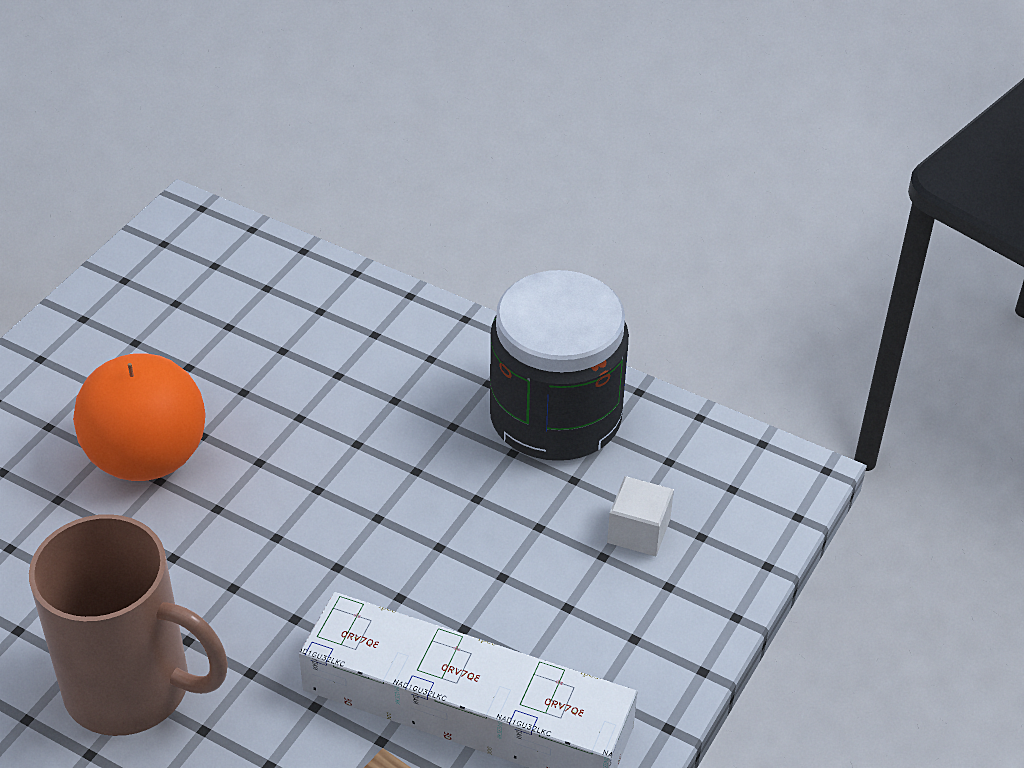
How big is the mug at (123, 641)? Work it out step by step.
True size ≈ 13.0 cm
Endpoints: (57, 529), (167, 716)
Apparent size = √((167 − 57)² + (716 − 529)²) = 217 px
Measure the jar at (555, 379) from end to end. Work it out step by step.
True size ≈ 12.3 cm
Endpoints: (550, 459), (564, 271)
Apparent size = √((564 − 550)² + (459 − 271)²) = 189 px
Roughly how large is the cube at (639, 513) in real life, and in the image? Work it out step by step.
True size ≈ 4.2 cm
Endpoints: (630, 548), (648, 483)
Apparent size = √((648 − 630)² + (548 − 483)²) = 67 px
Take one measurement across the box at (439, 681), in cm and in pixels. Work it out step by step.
True size ≈ 19.4 cm
Endpoints: (307, 638), (626, 743)
Apparent size = √((626 − 307)² + (743 − 638)²) = 336 px
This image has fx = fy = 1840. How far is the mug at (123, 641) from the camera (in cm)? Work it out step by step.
Distance = focal length × true size / apparent size = 1840 × 13.0 / 217 = 110.2 cm
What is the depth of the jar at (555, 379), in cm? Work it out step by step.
Distance = focal length × true size / apparent size = 1840 × 12.3 / 189 = 119.7 cm
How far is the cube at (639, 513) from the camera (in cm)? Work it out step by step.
Distance = focal length × true size / apparent size = 1840 × 4.2 / 67 = 115.3 cm
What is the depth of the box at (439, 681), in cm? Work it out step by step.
Distance = focal length × true size / apparent size = 1840 × 19.4 / 336 = 106.2 cm
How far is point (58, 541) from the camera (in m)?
1.03
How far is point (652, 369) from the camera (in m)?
2.43
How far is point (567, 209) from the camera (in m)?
2.65
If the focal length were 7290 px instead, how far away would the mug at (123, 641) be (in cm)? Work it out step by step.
Distance = focal length × true size / apparent size = 7290 × 13.0 / 217 = 436.7 cm
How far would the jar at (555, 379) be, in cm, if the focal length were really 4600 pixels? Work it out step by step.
Distance = focal length × true size / apparent size = 4600 × 12.3 / 189 = 299.4 cm
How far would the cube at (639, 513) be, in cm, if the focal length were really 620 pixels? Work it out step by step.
Distance = focal length × true size / apparent size = 620 × 4.2 / 67 = 38.9 cm
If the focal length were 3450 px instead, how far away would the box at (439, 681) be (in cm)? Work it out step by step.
Distance = focal length × true size / apparent size = 3450 × 19.4 / 336 = 199.2 cm
